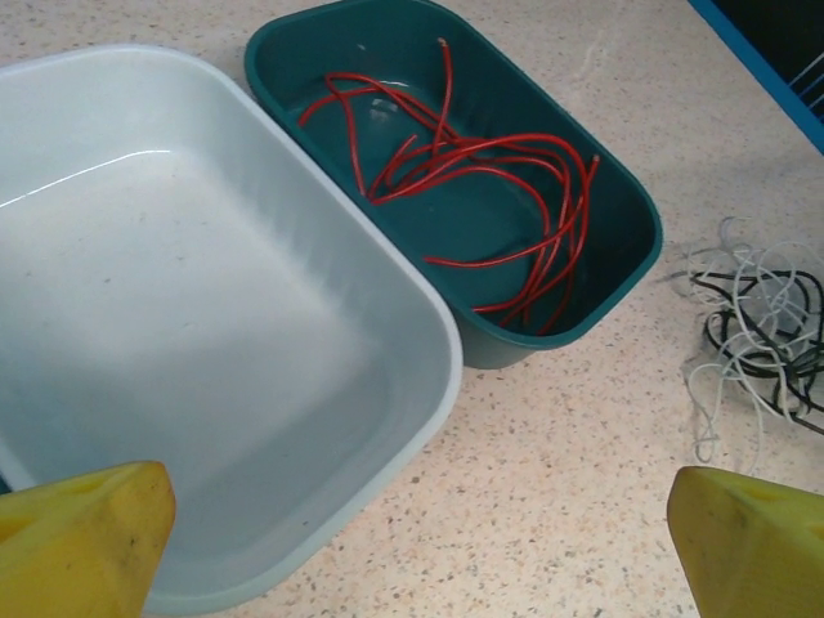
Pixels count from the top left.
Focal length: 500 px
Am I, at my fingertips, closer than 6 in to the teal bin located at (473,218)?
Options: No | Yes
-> No
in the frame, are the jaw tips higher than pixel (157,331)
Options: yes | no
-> no
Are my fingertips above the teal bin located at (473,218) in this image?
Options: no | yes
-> no
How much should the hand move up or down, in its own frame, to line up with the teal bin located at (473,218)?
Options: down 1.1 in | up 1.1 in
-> down 1.1 in
